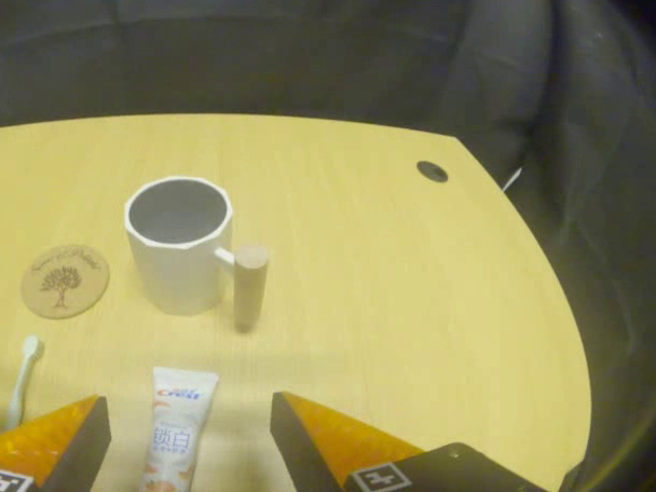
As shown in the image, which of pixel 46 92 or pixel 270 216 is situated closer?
pixel 270 216

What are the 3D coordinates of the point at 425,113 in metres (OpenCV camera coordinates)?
(0.241, -0.315, 0.705)

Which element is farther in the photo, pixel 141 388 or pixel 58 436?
pixel 141 388

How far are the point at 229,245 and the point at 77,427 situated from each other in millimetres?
155

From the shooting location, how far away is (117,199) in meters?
0.32

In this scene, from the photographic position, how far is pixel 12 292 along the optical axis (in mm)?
200

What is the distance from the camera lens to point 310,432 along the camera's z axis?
0.358 ft

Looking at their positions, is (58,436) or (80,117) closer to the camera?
(58,436)

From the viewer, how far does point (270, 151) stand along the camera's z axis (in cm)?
46.4

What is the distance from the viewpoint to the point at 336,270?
319 mm

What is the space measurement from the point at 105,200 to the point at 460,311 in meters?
0.39

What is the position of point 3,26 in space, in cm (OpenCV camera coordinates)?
(-53.7, -50.4, 30.7)

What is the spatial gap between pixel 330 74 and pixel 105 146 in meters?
0.43

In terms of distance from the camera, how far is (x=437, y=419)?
237 mm

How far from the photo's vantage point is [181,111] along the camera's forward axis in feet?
1.87

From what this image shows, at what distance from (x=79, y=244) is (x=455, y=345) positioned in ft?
1.18

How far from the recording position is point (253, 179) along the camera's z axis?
1.327 feet

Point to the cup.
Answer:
[181,242]
